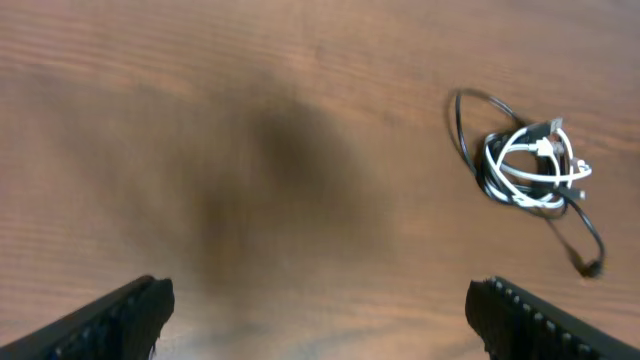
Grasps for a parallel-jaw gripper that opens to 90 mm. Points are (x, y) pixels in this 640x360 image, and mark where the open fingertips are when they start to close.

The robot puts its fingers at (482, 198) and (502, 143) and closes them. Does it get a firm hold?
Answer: No

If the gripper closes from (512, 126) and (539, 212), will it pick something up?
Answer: Yes

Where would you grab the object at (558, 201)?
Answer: [[519, 126], [537, 211]]

